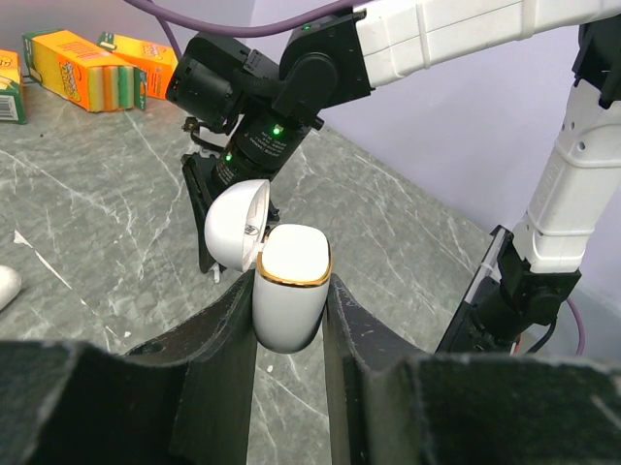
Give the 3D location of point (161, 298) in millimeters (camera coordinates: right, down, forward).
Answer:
(-156, 68, 400)

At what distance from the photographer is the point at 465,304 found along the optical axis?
21.66 inches

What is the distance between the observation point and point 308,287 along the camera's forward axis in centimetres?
10.4

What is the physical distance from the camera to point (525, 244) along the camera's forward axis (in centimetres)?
42.0

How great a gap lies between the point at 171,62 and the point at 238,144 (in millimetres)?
408

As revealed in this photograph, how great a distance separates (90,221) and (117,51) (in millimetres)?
331

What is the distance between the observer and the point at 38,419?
0.102ft

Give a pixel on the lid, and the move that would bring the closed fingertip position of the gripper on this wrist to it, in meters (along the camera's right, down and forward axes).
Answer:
[236, 225], offset (-0.018, -0.021, -0.024)

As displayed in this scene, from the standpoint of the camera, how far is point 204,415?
0.217 feet

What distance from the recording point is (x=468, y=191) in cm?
75.7

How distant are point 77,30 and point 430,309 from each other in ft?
2.37

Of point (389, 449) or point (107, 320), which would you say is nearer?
point (389, 449)

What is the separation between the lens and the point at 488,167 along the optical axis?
71.5 cm

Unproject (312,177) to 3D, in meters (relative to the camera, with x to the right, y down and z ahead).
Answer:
(0.006, -0.099, 0.659)

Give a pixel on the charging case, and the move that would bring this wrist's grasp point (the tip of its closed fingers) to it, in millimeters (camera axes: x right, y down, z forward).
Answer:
(288, 315), offset (0, 5, -43)

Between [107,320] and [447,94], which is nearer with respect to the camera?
[107,320]

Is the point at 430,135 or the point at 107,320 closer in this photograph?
the point at 107,320

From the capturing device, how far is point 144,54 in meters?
0.63

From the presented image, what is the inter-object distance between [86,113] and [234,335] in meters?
0.62
